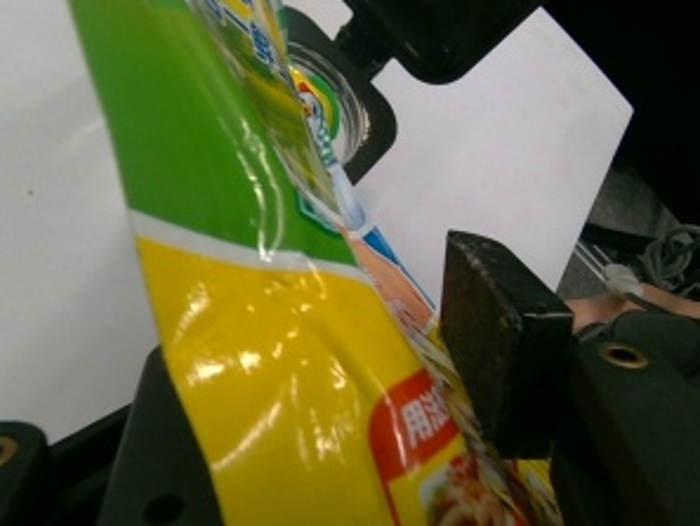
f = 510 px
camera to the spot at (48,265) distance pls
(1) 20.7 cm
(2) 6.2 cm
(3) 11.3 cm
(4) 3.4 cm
(1)
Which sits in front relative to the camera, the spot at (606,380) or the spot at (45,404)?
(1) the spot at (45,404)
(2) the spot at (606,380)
(2)
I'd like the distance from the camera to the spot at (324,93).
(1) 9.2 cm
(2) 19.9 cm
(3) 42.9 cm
(2)
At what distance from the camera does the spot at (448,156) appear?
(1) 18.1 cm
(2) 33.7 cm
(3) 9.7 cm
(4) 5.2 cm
(2)
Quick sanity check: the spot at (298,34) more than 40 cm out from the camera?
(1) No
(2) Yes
(1)
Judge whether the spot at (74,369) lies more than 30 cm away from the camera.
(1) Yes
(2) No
(2)
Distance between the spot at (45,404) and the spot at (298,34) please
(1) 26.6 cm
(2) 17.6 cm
(2)
